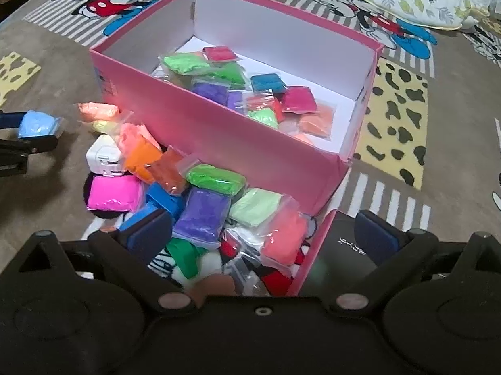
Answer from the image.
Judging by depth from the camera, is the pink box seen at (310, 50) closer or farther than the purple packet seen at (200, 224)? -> Farther.
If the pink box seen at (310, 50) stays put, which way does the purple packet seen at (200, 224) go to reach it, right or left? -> Right.
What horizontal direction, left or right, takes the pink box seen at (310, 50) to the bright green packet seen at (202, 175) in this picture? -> Left.
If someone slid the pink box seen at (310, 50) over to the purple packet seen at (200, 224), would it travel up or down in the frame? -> Down.
